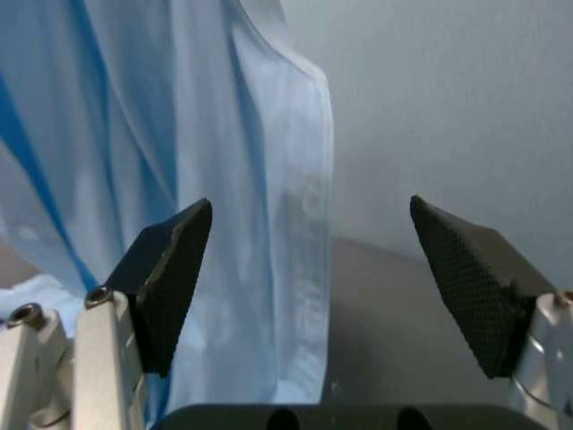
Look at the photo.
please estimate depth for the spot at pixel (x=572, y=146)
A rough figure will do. 35 centimetres
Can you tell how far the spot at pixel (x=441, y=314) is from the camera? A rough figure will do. 43 centimetres
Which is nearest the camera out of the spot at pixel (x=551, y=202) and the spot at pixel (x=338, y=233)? The spot at pixel (x=551, y=202)
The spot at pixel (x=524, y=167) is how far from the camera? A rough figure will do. 39 centimetres
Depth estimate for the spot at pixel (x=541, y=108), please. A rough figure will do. 36 centimetres
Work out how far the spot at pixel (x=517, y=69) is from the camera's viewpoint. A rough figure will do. 36 centimetres
